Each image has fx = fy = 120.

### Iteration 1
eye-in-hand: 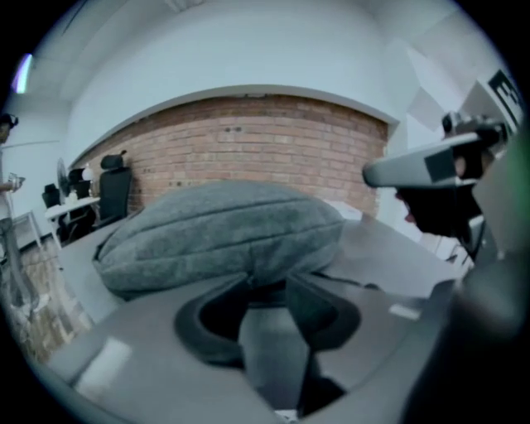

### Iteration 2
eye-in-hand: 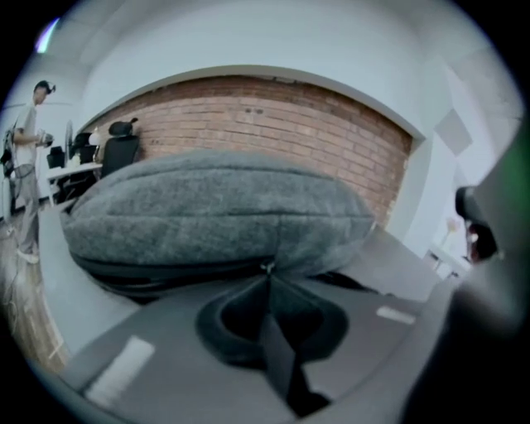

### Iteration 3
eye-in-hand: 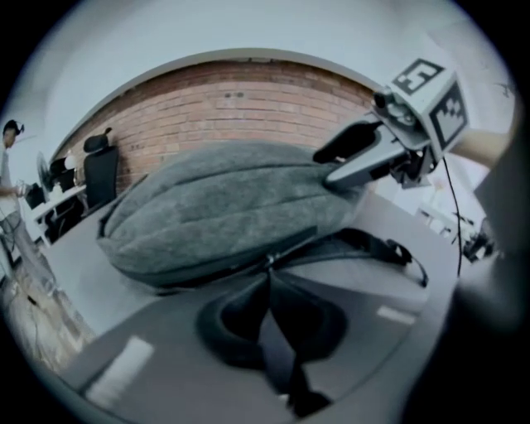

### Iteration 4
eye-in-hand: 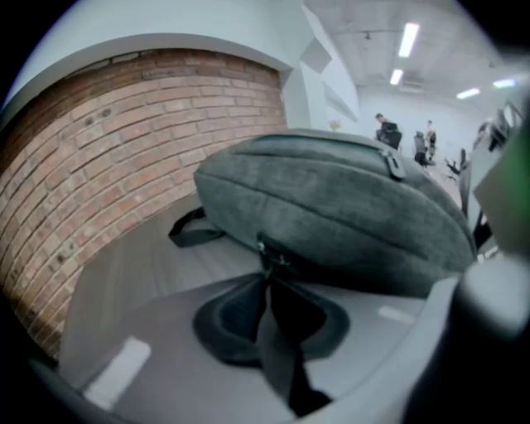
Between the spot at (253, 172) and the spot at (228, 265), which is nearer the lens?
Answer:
the spot at (253, 172)
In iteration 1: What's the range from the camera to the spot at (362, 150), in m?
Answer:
0.66 meters
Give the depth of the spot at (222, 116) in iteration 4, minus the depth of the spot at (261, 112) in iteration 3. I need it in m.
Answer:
-0.08 meters
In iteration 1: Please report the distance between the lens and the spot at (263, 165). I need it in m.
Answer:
0.74 meters
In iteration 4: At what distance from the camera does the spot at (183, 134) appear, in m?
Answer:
0.41 meters
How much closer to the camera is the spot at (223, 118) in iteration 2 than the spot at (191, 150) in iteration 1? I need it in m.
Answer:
0.10 meters
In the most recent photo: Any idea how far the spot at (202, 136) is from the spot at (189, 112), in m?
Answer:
0.12 meters
